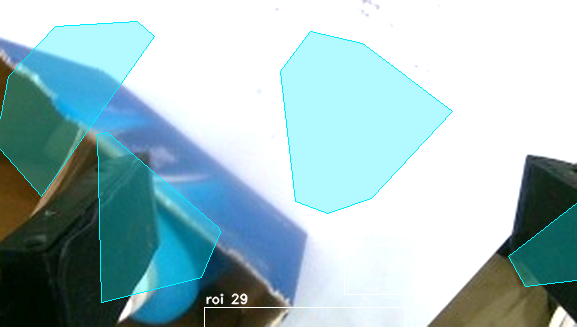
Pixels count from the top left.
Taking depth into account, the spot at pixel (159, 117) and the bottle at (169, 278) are 19.9cm apart.
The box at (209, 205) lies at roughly 27.8cm from the camera.
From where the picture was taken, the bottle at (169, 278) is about 23.3cm away.
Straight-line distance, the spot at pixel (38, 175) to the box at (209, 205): 18.5cm.
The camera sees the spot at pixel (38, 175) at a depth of 36.6cm.
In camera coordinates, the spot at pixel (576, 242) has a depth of 7.8cm.
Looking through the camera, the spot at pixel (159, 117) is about 39.4cm away.
